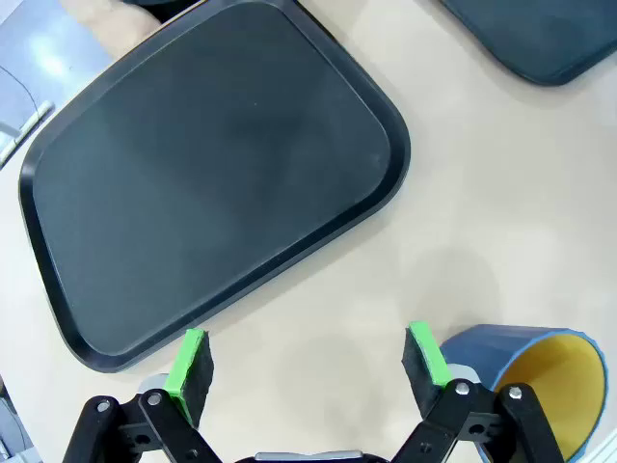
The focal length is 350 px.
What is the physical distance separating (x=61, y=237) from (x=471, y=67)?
41.1 centimetres

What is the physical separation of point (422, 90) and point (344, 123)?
7.5 cm

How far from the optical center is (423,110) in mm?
259

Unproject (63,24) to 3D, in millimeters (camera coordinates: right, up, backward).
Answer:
(-1465, 1274, -1426)

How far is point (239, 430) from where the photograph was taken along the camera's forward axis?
0.244 meters

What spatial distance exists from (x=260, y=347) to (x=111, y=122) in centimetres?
24.8

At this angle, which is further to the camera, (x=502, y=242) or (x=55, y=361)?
(x=55, y=361)

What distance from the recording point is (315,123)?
0.263 m

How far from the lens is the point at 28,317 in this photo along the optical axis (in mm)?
277

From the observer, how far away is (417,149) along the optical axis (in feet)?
0.839

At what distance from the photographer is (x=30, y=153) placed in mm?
285

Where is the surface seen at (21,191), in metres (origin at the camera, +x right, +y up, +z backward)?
(-0.304, 0.049, -0.280)

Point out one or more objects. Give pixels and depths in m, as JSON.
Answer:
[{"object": "table", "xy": [482, 211], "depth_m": 0.245}, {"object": "blue mug", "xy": [540, 375], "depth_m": 0.165}]

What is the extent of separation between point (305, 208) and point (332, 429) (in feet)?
0.554

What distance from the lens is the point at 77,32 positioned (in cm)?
139.4

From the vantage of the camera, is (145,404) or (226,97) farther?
(226,97)

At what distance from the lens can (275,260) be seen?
9.90 inches

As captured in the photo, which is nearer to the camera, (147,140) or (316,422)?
(316,422)
